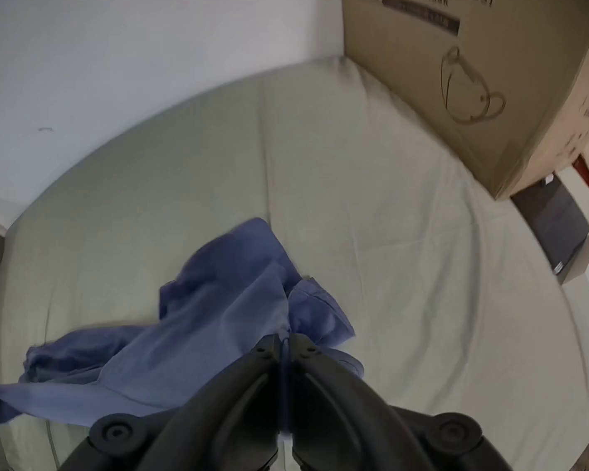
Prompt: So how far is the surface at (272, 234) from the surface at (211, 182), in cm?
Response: 15.3 cm

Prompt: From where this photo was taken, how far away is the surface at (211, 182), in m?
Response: 0.373 m

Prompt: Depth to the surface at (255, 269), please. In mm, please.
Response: 289 mm

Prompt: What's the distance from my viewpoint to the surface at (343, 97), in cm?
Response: 45.3 cm

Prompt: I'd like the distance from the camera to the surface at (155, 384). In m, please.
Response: 0.220 m

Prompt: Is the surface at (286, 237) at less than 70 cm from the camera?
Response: Yes

